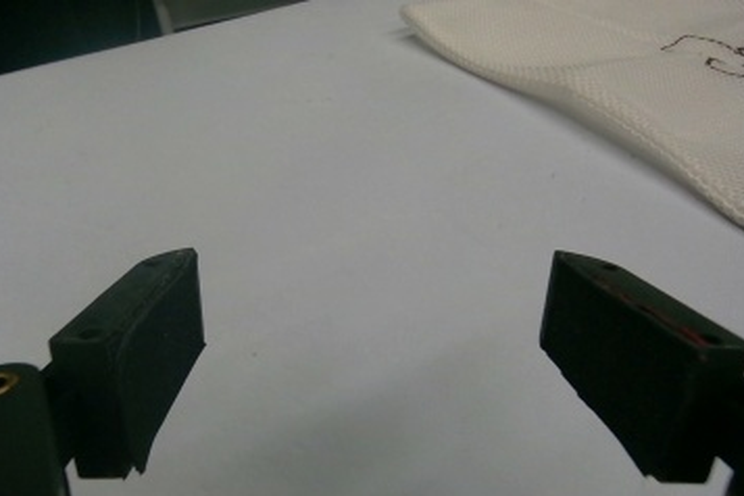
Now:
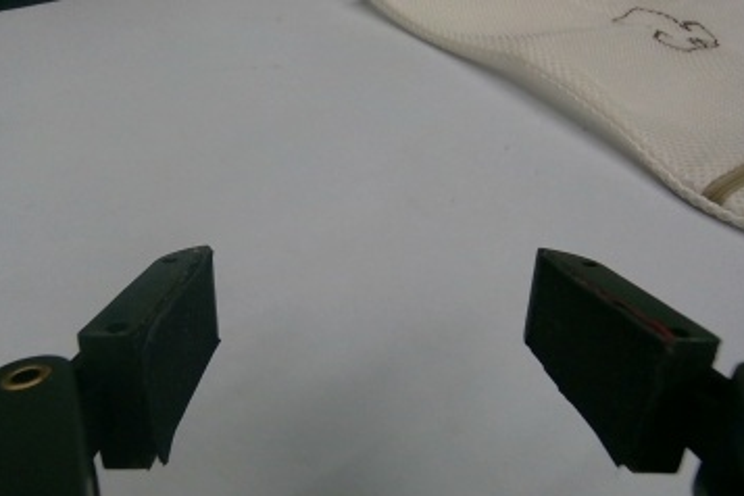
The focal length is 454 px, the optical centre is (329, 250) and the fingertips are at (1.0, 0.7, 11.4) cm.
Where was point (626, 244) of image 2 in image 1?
[678, 270]
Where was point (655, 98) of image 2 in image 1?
[707, 125]
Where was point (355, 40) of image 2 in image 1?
[402, 73]
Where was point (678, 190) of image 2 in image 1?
[734, 217]
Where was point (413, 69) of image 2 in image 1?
[459, 100]
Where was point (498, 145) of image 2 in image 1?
[545, 173]
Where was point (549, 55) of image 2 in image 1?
[595, 84]
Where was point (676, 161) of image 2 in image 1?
[731, 188]
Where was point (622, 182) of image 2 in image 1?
[673, 208]
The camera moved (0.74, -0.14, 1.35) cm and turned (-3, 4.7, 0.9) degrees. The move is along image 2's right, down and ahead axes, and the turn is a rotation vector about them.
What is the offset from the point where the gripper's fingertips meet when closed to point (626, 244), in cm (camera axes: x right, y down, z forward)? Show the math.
In image 1: (678, 270)
Lens distortion: small
Corrected for the turn = (678, 270) rotated by (3, -4.7, -0.9) degrees = (622, 241)
Shift in x = 622 - 626 = -4 px, too small to triangulate
Depth ≈ 19.7 cm
Right of the camera = (x - centre x) * depth / focal length = (626 - 329) * 19.7 / 454 = 12.9 cm
Down from the camera = (y - centre y) * depth / focal length = (244 - 250) * 19.7 / 454 = -0.3 cm
From the fingertips = (right, down, depth) - fingertips = (12.9, -0.3, 19.7) - (1.0, 0.7, 11.4) = (11.9, -1.0, 8.3) cm
Between the fingers? no
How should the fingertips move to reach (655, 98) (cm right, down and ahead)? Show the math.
In image 1: (707, 125)
Lens distortion: small
Corrected for the turn = (707, 125) rotated by (3, -4.7, -0.9) degrees = (651, 102)
Shift in x = 651 - 655 = -4 px, too small to triangulate
Depth ≈ 26.9 cm
Right of the camera ≈ 19.5 cm
Down from the camera ≈ -9.1 cm
From the fingertips = (right, down, depth) - fingertips = (19.5, -9.1, 26.9) - (1.0, 0.7, 11.4) = (18.5, -9.8, 15.5) cm
Between the fingers? no
